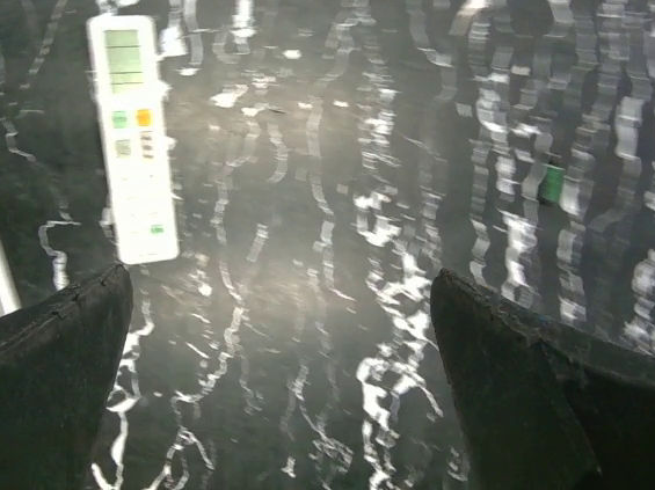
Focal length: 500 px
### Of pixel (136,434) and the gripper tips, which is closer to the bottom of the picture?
pixel (136,434)

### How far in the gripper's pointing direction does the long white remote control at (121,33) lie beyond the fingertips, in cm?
18.9

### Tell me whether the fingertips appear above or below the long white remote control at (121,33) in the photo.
below

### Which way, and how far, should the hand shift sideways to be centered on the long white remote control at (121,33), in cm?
left 9.6

